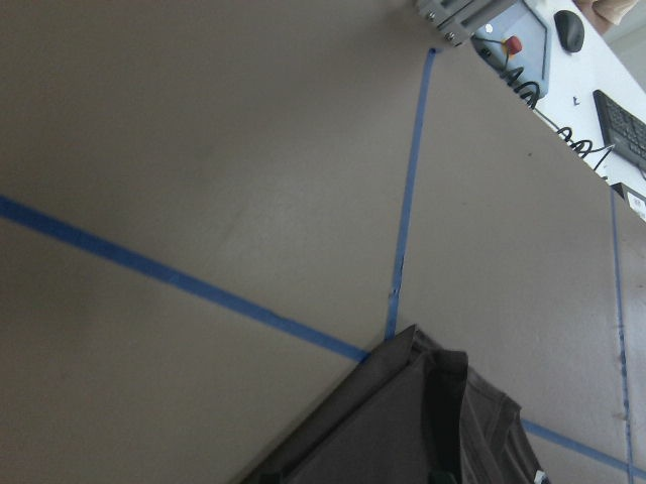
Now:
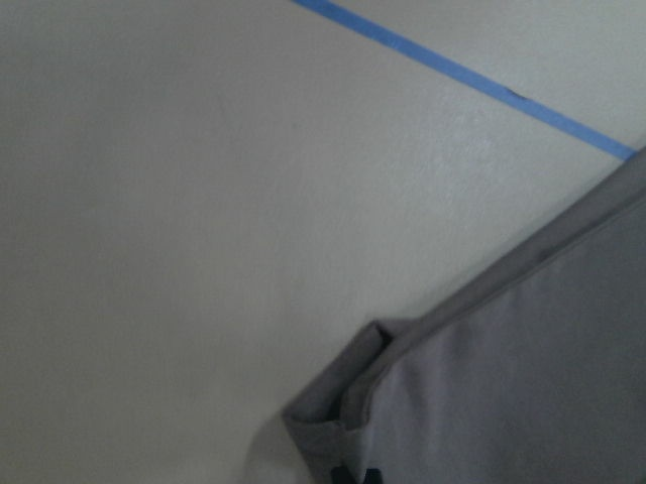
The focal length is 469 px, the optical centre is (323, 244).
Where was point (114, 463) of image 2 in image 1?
out of view
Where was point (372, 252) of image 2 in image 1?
out of view
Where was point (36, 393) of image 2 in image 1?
out of view
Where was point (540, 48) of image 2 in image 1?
[301, 268]
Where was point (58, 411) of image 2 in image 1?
out of view
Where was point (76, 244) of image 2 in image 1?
out of view
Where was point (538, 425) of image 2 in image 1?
out of view
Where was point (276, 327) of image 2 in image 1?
out of view
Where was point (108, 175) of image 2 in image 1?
out of view
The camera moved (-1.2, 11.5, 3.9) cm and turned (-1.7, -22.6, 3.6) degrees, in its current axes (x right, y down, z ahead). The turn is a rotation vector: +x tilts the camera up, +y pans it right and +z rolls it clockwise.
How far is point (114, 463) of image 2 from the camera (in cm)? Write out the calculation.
Match in image 1: out of view, so can't triangulate
Depth by eye: about 16.5 cm
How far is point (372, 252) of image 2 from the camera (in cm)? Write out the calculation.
Match in image 1: out of view, so can't triangulate
Depth by eye: about 20.9 cm
